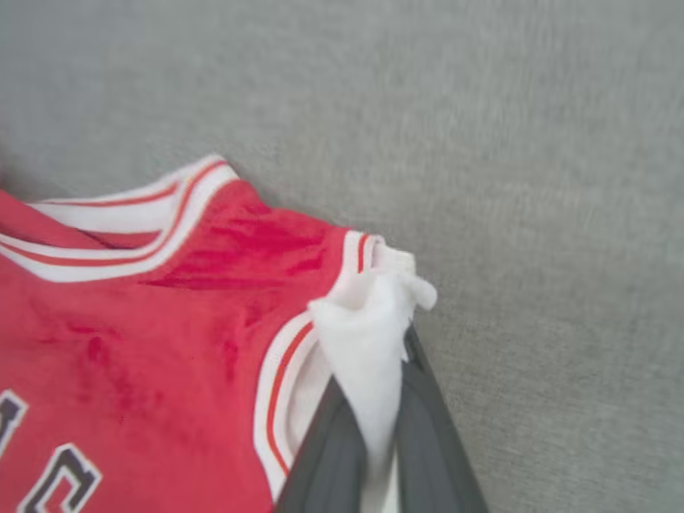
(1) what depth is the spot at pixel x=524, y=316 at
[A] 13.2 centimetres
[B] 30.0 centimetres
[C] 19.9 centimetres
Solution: [A]
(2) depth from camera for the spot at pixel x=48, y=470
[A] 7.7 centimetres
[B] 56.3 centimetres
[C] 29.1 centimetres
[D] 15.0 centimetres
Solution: [D]
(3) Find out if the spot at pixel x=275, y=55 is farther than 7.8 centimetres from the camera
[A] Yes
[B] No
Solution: [A]
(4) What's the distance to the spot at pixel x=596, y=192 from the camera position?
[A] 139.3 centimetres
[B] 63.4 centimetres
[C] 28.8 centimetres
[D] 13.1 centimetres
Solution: [D]
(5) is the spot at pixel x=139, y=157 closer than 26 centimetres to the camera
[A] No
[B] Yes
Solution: [B]
